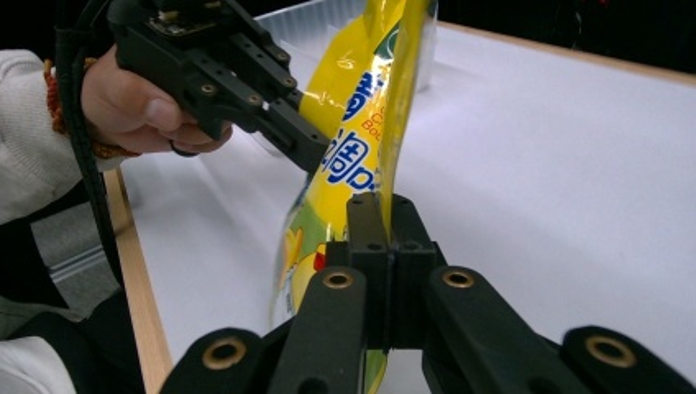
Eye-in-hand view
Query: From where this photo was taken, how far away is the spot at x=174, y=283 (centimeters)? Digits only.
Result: 24.5
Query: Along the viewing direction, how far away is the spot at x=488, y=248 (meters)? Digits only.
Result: 0.233
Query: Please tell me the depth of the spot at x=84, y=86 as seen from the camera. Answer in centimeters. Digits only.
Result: 22.1
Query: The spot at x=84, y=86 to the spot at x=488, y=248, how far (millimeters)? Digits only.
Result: 276
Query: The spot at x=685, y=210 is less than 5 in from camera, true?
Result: No
